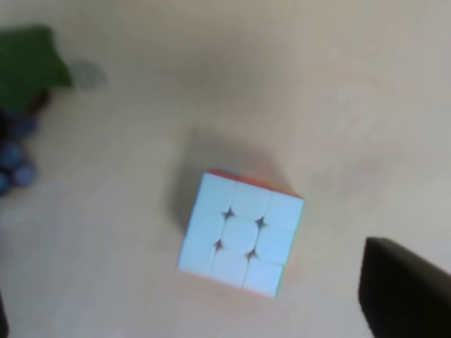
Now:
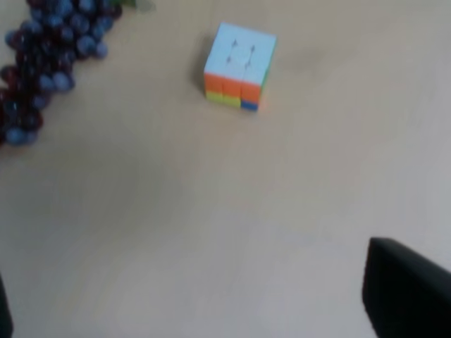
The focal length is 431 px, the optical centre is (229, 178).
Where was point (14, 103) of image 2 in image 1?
out of view
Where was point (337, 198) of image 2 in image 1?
out of view
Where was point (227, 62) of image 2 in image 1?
[217, 248]
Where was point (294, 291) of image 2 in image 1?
out of view
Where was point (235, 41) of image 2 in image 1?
[229, 209]
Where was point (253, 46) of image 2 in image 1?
[262, 217]
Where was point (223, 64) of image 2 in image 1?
[210, 253]
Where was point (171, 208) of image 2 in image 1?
out of view
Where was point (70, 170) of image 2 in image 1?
out of view
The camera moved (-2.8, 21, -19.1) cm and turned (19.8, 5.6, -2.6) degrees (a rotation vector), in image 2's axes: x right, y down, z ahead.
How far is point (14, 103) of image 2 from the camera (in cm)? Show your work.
In image 1: out of view, so can't triangulate
Depth by eye ≈ 39.9 cm
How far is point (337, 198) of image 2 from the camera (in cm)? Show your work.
In image 1: out of view, so can't triangulate
Depth by eye ≈ 39.9 cm
